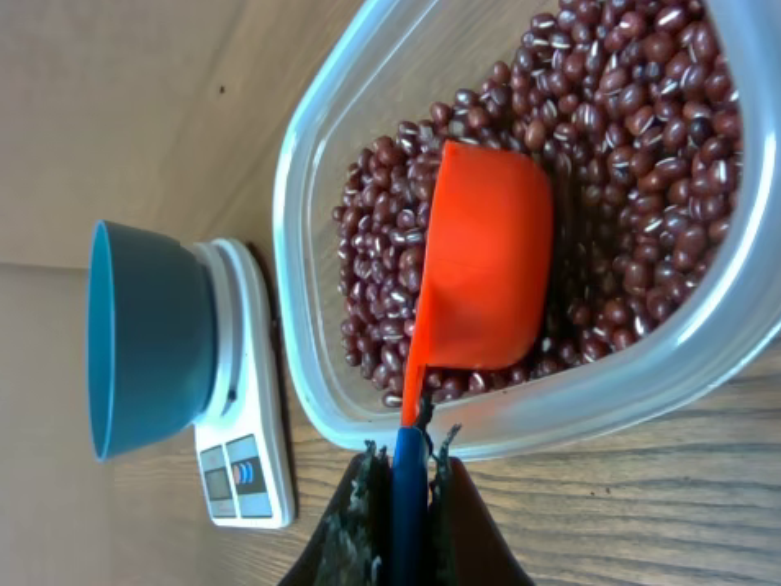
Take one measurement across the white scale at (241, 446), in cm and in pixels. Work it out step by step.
True size ≈ 21.1 cm
Edge pixels: (215, 241), (251, 527)
Apparent size = √((251 − 215)² + (527 − 241)²) = 288 px
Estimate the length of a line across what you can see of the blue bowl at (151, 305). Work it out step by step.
True size ≈ 14.0 cm
Edge pixels: (151, 233), (151, 442)
Apparent size = 442 − 233 = 209 px
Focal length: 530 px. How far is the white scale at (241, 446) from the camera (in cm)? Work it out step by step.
Depth = focal length × true size / apparent size = 530 × 21.1 / 288 = 38.8 cm
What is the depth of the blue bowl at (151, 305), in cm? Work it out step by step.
Depth = focal length × true size / apparent size = 530 × 14.0 / 209 = 35.5 cm
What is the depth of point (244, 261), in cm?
39.1
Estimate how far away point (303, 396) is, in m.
0.170
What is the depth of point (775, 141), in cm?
6.6
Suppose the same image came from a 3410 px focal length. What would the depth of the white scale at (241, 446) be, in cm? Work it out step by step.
Depth = focal length × true size / apparent size = 3410 × 21.1 / 288 = 249.8 cm
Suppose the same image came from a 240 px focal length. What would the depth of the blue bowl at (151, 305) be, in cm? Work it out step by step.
Depth = focal length × true size / apparent size = 240 × 14.0 / 209 = 16.1 cm
